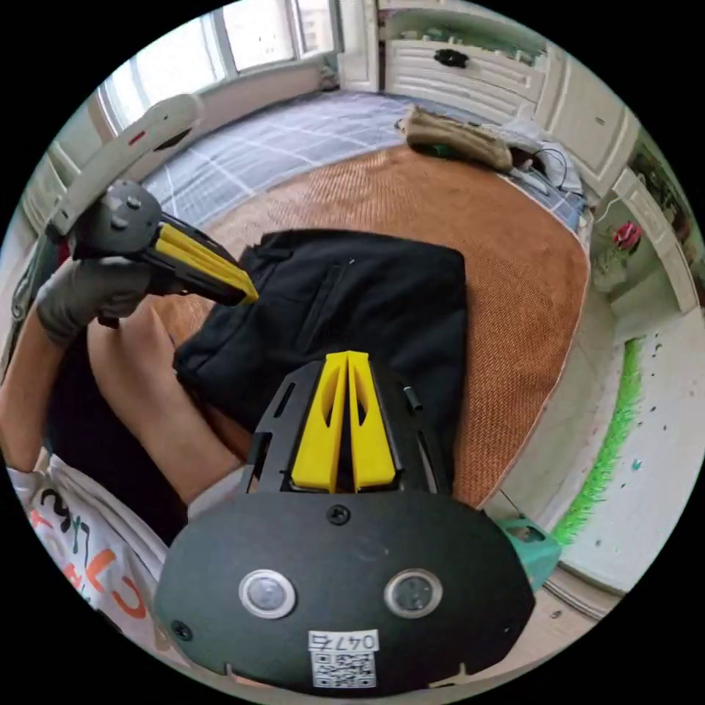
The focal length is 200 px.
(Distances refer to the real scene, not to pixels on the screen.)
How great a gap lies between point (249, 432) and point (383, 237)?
284 millimetres

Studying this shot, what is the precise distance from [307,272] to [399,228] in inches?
6.96

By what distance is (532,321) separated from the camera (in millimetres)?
233

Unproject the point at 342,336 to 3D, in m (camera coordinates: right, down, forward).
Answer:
(-0.011, -0.021, 0.218)

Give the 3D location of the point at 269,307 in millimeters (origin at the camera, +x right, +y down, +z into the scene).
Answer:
(-97, -57, 223)

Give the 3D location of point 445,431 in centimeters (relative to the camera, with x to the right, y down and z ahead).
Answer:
(9.6, 7.7, 19.2)

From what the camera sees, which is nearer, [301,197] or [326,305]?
[326,305]

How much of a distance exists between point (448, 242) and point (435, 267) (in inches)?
4.04

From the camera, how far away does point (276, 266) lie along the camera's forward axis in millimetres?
240

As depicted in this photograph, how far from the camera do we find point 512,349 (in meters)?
0.22

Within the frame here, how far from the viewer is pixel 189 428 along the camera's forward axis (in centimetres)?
16.9

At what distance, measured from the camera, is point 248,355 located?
0.667 feet

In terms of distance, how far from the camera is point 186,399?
0.619 ft

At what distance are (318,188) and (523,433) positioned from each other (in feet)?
1.76

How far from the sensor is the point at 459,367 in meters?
0.20

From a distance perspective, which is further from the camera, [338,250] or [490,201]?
[490,201]

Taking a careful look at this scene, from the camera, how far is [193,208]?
1.107ft

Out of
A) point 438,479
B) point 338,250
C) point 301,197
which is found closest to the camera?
point 438,479

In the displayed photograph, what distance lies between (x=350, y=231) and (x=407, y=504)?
0.928 ft

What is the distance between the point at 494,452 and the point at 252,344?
300mm

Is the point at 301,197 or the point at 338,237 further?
the point at 301,197

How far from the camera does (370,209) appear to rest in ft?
1.00

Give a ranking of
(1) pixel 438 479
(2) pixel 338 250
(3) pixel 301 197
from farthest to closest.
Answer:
(3) pixel 301 197 > (2) pixel 338 250 > (1) pixel 438 479
